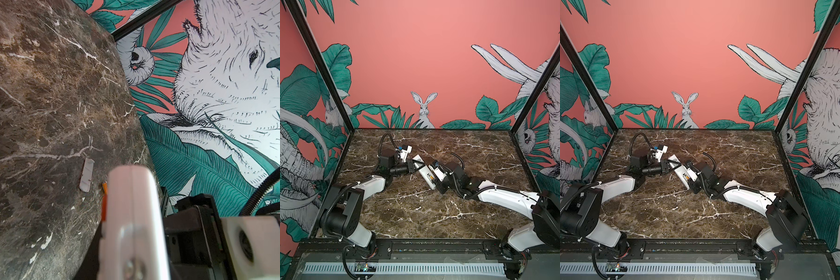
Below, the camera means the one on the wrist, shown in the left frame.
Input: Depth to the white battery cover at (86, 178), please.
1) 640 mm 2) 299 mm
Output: 2
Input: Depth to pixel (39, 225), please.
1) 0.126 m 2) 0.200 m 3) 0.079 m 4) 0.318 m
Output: 2
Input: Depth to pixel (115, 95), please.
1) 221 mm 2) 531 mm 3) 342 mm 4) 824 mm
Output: 2
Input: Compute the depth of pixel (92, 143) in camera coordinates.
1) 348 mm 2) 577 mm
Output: 1
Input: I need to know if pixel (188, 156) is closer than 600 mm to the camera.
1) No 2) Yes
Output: 1
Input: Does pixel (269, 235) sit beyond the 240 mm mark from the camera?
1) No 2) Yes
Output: 1
